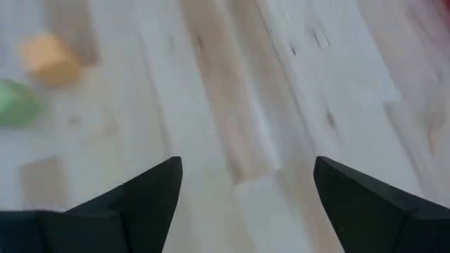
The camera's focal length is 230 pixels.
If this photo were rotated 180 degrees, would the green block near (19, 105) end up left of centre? no
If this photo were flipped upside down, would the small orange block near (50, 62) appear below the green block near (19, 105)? yes
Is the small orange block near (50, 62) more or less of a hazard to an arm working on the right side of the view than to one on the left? less
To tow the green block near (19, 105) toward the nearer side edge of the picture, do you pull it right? no
